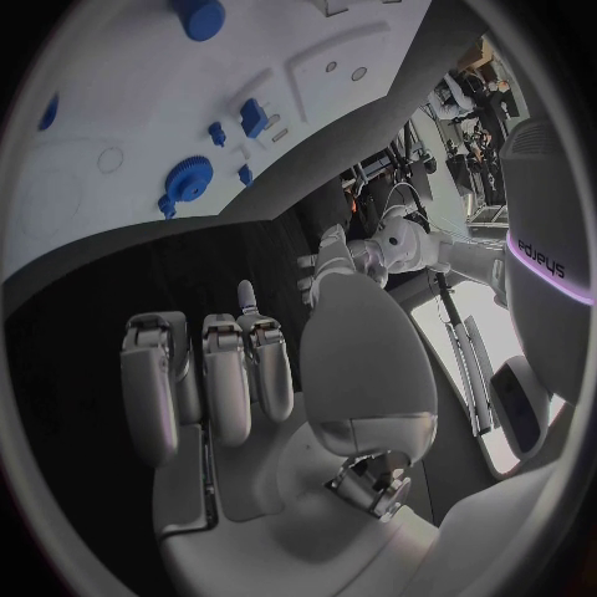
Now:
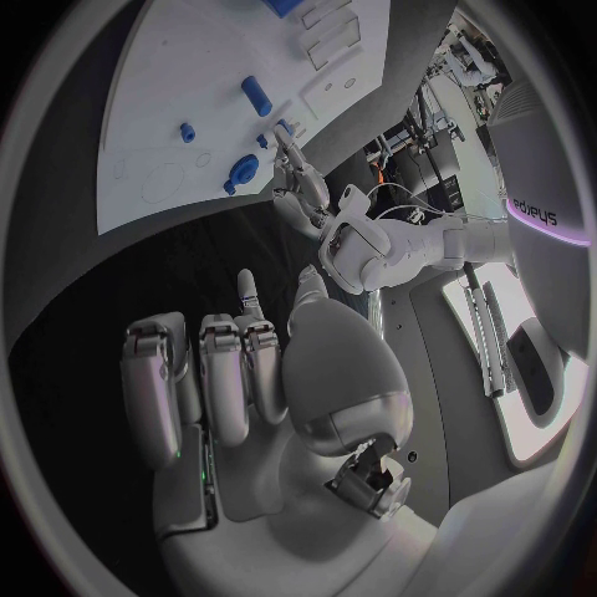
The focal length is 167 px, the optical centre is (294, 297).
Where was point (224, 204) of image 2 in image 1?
[167, 229]
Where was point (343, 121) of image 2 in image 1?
[333, 133]
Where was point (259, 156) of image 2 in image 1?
[213, 159]
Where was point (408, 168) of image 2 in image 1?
[383, 196]
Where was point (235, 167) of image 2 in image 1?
[173, 174]
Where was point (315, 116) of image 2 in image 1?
[303, 112]
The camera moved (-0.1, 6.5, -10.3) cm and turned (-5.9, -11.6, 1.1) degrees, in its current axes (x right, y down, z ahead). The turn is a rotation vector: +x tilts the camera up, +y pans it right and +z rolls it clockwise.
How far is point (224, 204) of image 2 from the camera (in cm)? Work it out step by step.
Same point in image 1: (167, 229)
Lens distortion: too large to triangulate
Estimated depth ≈ 36.2 cm
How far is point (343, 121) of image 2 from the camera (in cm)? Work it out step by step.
Same point in image 1: (333, 133)
Lens distortion: too large to triangulate
Estimated depth ≈ 33.0 cm
